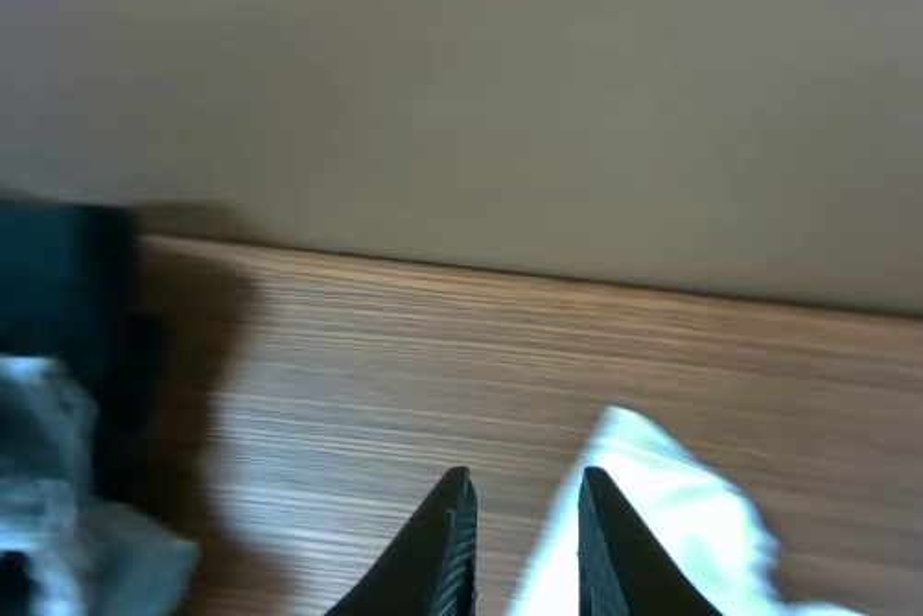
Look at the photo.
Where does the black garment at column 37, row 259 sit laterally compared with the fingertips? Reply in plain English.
The left/right displacement of the black garment at column 37, row 259 relative to the tool tip is 16.7 cm left.

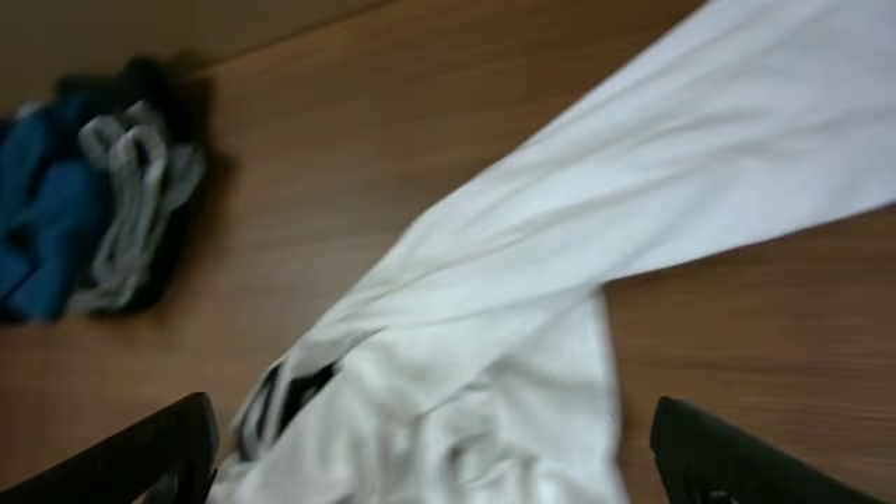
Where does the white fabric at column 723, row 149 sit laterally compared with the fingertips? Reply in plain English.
The left/right displacement of the white fabric at column 723, row 149 relative to the tool tip is 16.4 cm right.

